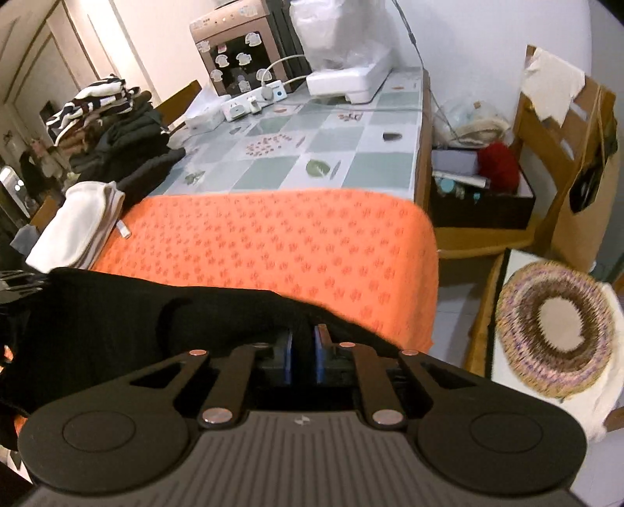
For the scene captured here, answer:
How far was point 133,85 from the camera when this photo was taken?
83.15 inches

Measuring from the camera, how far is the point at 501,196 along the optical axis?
23.74 inches

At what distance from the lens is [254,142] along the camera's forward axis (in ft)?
1.981

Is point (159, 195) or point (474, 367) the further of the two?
point (159, 195)

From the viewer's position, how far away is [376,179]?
0.400m

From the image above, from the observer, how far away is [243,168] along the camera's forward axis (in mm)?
532

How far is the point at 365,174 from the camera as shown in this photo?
0.415 metres

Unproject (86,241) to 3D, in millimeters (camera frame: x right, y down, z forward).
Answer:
(-443, -43, 474)

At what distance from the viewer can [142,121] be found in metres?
0.562

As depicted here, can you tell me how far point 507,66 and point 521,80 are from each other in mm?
69

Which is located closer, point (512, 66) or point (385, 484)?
point (385, 484)

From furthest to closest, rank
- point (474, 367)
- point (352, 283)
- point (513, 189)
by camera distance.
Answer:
point (513, 189)
point (474, 367)
point (352, 283)

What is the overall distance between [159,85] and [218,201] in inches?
45.93

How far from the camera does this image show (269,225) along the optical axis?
392mm

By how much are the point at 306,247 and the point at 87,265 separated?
0.457 meters

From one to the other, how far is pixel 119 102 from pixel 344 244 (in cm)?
59.9

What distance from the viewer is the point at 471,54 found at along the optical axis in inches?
25.81

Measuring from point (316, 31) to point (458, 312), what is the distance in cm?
104.8

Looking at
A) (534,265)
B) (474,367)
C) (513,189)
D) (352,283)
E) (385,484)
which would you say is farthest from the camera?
(513,189)

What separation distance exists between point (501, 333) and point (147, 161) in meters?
0.896

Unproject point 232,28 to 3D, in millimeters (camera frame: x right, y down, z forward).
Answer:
(-213, -701, 646)

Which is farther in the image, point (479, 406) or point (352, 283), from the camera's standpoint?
point (352, 283)

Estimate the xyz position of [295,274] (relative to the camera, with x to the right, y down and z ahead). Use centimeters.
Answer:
(-0.9, 1.4, 32.3)
